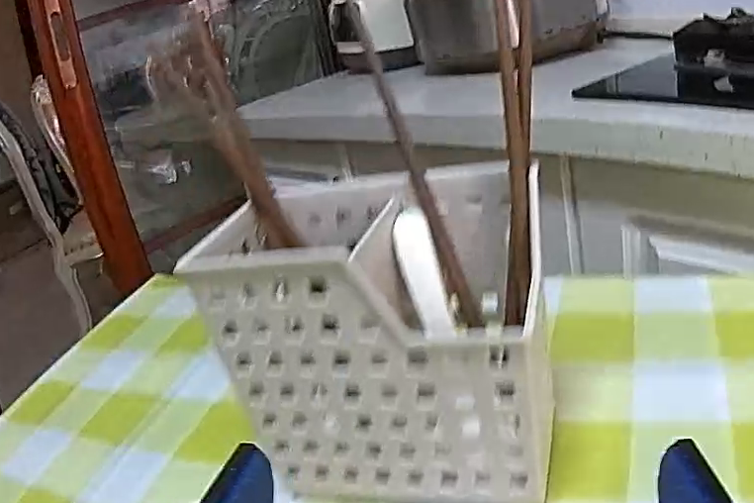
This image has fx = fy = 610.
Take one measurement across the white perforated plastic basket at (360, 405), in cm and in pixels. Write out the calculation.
Physical span ≈ 16.1 cm
Edge pixels: (353, 179), (375, 499)
Span in pixels = √((375 − 353)² + (499 − 179)²) = 321 px
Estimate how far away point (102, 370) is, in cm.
47.8
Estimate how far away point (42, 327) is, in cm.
244.9
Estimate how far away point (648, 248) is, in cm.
60.7
